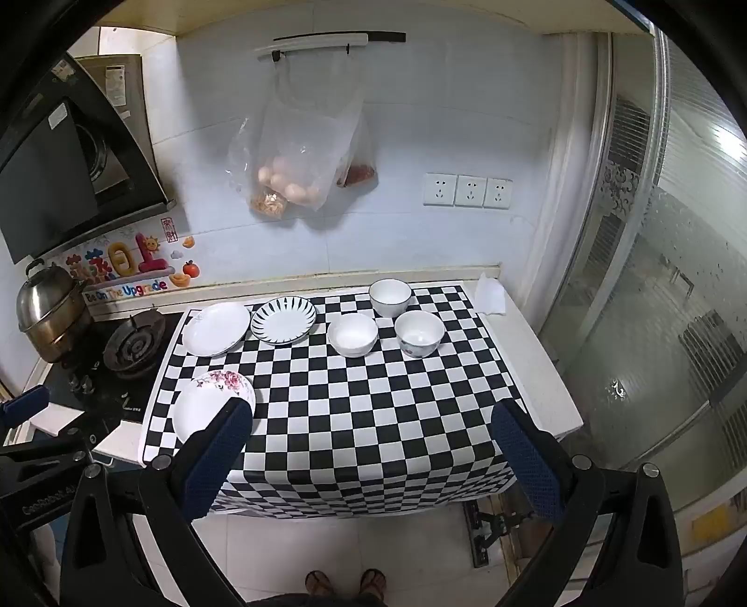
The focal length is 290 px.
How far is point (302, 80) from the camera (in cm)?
45.1
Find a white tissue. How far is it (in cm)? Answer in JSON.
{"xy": [491, 293], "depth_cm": 78.2}
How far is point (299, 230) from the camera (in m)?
0.735
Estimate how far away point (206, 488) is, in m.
0.069
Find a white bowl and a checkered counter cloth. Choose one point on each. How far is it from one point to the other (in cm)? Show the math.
White bowl: pixel (351, 334), depth ≈ 68.5 cm
Checkered counter cloth: pixel (387, 431), depth ≈ 51.9 cm
Difference in the image plane ≈ 19.3 cm
Depth difference = 68.5 - 51.9 = 16.6 cm
Straight-line distance = sqrt(difference in the image plane^2 + depth difference^2) = sqrt(19.3^2 + 16.6^2) = 25.5 cm
